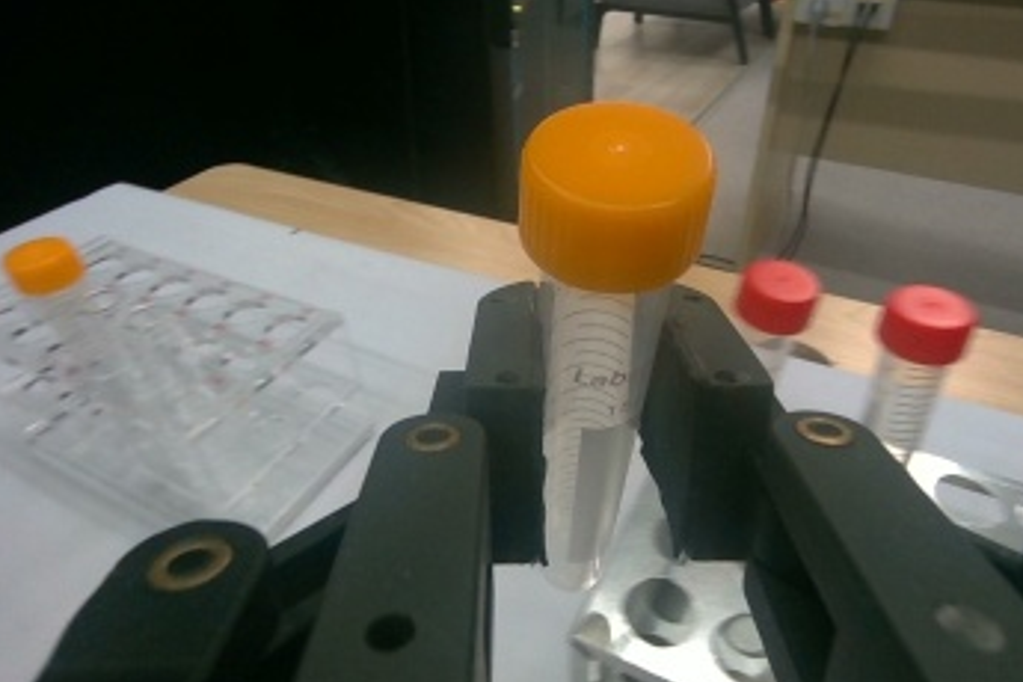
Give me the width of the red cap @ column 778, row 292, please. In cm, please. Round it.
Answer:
approximately 2 cm
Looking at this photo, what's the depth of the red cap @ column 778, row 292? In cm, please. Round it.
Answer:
approximately 17 cm
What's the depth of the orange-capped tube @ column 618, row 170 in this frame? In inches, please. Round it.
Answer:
approximately 2 in
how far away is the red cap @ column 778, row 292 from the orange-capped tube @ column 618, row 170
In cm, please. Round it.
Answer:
approximately 12 cm
